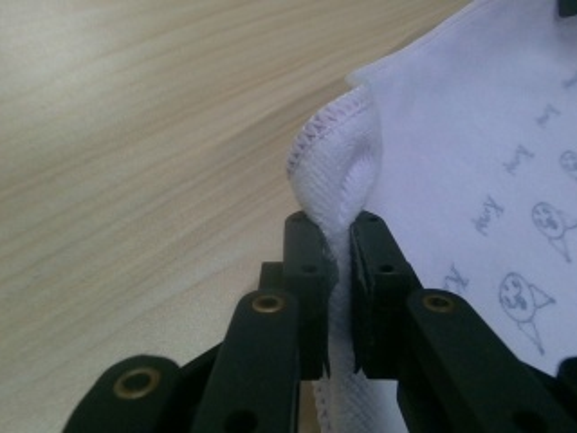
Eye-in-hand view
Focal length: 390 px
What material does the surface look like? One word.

Wood

depth of the spot at pixel <336, 181>
Answer in a sentence.

The camera is separated from the spot at pixel <336, 181> by 10.6 cm.

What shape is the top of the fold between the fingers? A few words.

A rounded, upright loop

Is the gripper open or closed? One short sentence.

The gripper is closed on the white fabric.

